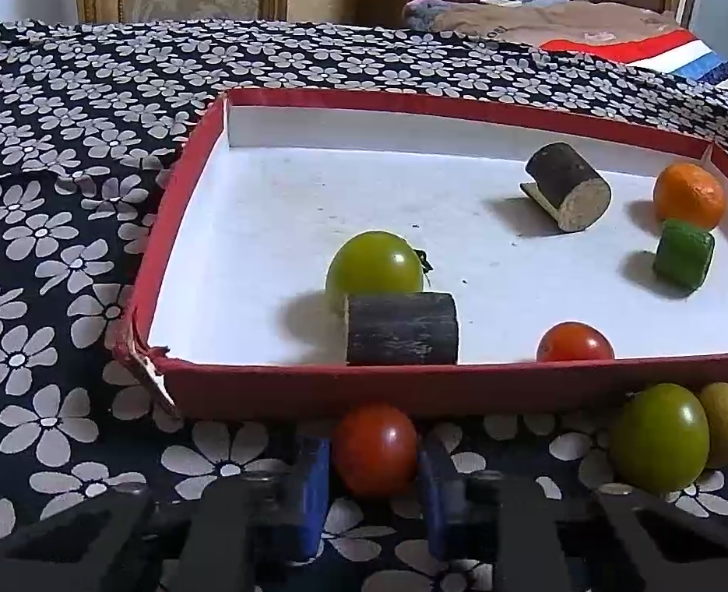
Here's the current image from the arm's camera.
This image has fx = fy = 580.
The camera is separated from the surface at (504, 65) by 0.522 m.
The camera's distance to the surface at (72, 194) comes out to 0.275 m.
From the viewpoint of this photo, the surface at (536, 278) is 0.248 m away.
